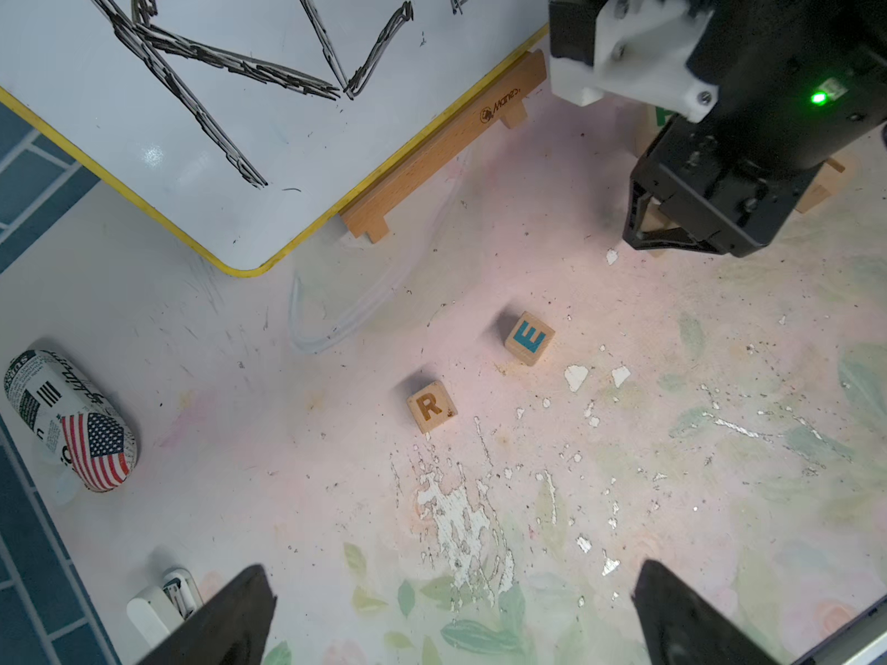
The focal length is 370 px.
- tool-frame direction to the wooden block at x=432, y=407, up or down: down
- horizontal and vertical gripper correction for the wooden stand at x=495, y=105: right 3.3 cm, up 11.9 cm
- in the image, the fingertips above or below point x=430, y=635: above
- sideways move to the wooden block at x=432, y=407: left 1.5 cm
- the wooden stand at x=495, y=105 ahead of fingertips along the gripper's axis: 27.1 cm
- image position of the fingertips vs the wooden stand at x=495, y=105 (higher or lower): lower
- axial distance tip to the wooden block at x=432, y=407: 18.4 cm
